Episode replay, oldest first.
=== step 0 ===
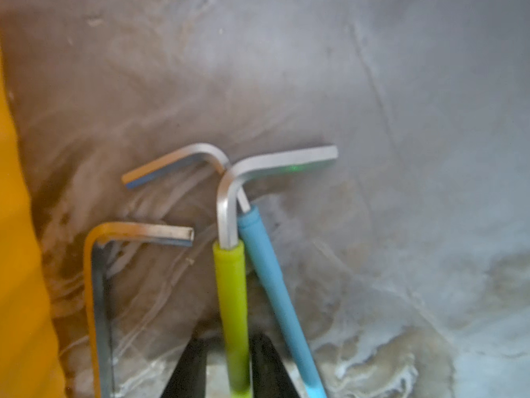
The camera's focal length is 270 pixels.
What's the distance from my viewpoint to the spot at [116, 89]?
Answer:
around 62 millimetres
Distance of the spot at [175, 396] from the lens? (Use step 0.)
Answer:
around 64 millimetres
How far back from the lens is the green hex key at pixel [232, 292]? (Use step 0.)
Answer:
around 75 millimetres
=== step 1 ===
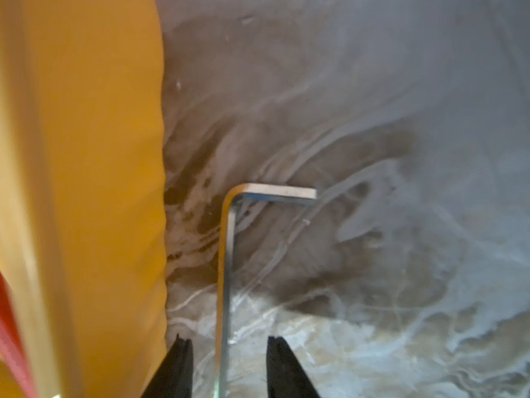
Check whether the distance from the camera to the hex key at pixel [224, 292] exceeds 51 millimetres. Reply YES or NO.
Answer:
YES
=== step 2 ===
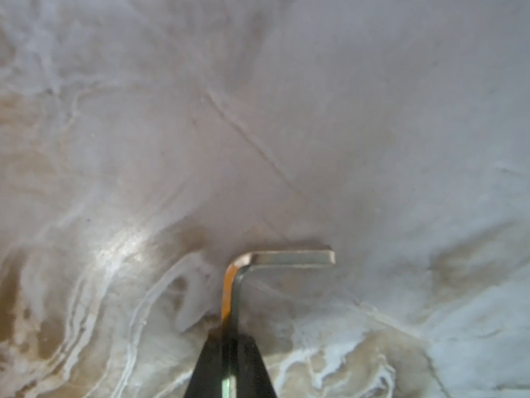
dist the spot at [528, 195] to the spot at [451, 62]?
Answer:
around 45 millimetres
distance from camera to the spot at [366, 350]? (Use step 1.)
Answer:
around 114 millimetres
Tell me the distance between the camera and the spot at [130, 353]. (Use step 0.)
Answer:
around 90 millimetres
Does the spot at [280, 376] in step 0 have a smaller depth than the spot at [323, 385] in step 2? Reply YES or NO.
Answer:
YES
